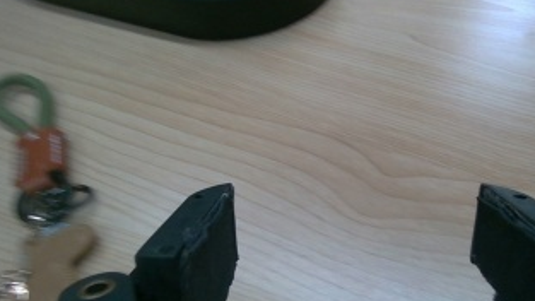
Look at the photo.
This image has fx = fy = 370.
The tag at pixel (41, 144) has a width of 23 millimeters.
